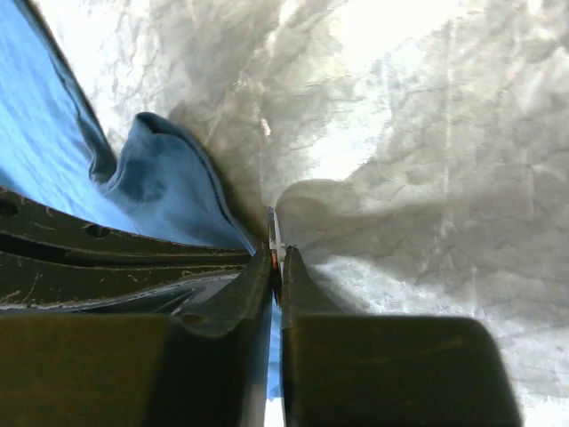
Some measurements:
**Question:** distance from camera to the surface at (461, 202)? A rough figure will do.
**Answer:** 107mm, roughly.

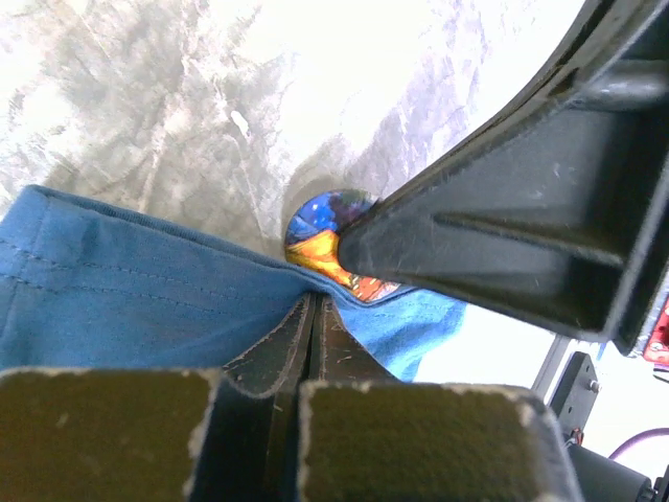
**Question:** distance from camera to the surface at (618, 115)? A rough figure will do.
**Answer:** 93mm, roughly.

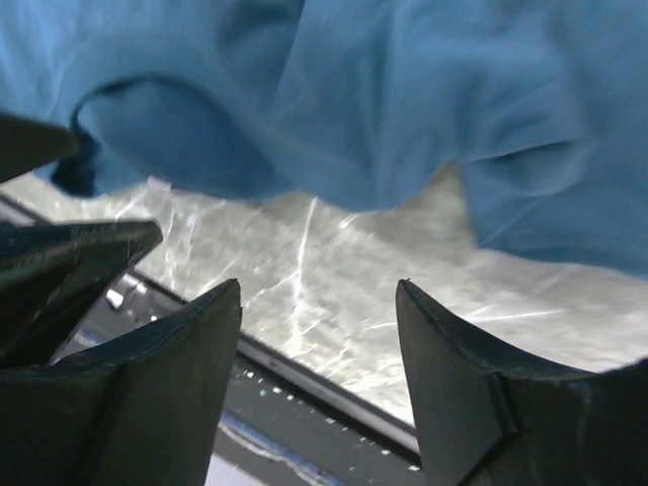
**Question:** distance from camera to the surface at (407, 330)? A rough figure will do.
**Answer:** 134mm, roughly.

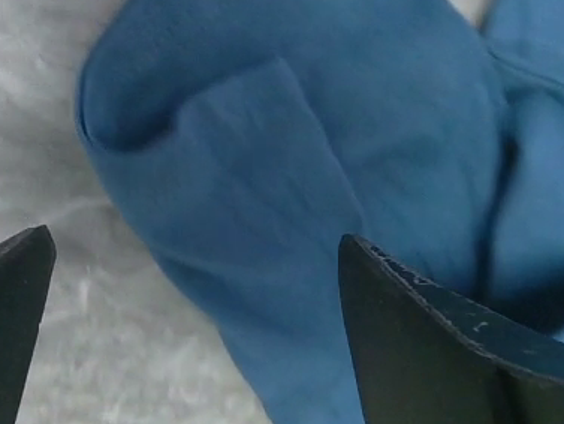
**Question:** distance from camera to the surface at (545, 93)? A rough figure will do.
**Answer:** 188mm, roughly.

